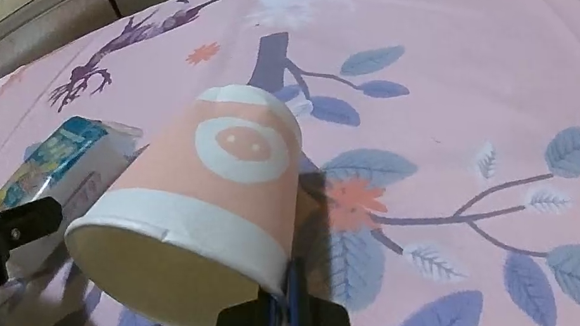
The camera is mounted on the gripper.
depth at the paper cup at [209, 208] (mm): 108
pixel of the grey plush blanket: Not in this picture.
